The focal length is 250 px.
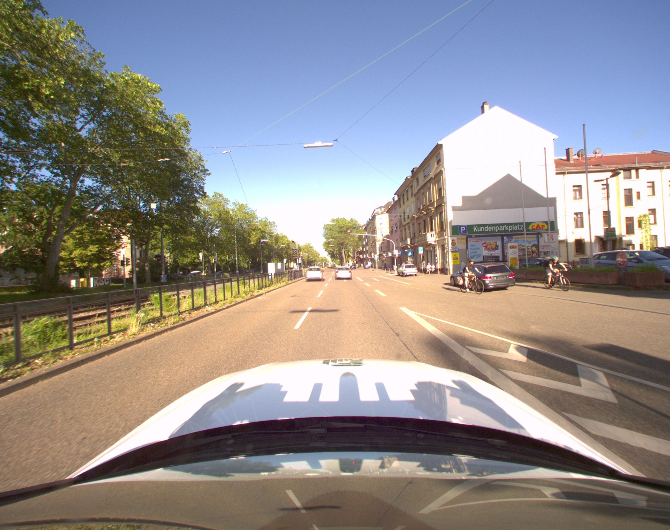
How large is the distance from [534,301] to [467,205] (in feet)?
63.1

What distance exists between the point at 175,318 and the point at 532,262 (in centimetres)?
2261

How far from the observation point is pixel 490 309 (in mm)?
8369

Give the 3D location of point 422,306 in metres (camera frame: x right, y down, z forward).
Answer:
(3.04, 1.53, 9.18)

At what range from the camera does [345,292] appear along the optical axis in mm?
13653

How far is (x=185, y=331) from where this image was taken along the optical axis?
6.15 metres

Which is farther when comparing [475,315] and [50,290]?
[50,290]

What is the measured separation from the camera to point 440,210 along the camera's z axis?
1108 inches

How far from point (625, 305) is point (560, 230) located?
30.2m

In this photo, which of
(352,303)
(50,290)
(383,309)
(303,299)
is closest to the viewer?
(383,309)

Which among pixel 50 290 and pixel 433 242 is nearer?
pixel 50 290

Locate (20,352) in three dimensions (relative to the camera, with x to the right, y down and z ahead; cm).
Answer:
(-528, 145, 415)

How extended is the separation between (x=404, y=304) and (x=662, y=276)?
1070 cm

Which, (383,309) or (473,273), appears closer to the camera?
(383,309)

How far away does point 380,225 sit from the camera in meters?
71.0

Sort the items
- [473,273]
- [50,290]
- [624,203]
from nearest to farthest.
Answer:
[473,273], [50,290], [624,203]

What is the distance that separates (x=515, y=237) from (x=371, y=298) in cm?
2325

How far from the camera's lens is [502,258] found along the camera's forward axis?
86.6 ft

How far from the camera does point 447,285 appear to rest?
17770mm

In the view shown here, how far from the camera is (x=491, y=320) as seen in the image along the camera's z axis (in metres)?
6.73

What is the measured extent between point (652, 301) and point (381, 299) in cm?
909

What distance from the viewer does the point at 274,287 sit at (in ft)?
53.2

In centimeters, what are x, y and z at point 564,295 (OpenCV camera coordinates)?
(967, 137, 1078)
